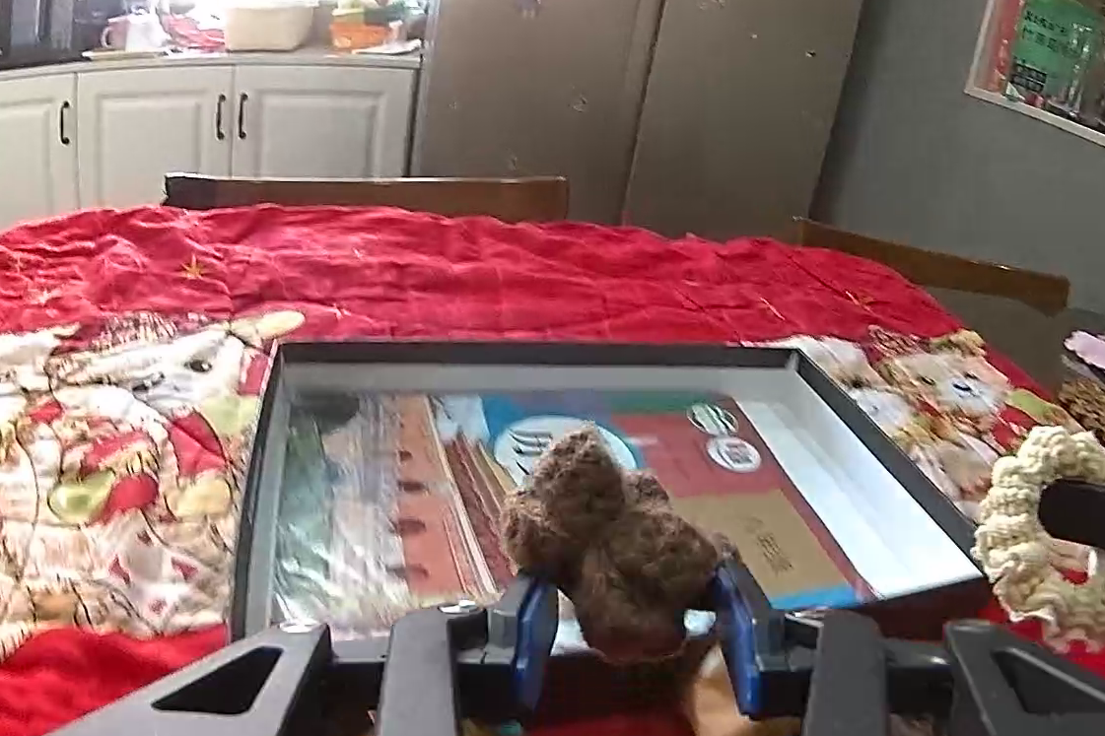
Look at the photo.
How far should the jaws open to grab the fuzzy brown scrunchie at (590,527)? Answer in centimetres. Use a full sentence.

The width of the fuzzy brown scrunchie at (590,527) is 2.7 cm.

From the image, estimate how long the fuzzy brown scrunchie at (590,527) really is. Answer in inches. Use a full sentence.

Physically, the fuzzy brown scrunchie at (590,527) is about 1.6 in in length.

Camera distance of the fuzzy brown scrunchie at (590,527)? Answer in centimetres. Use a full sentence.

The camera sees the fuzzy brown scrunchie at (590,527) at a depth of 13.4 cm.

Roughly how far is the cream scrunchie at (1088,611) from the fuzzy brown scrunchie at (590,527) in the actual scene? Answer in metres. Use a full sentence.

The actual distance between the cream scrunchie at (1088,611) and the fuzzy brown scrunchie at (590,527) is close to 0.155 m.

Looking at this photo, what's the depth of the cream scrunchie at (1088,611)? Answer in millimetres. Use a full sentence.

The distance between the lens and the cream scrunchie at (1088,611) is 181 mm.

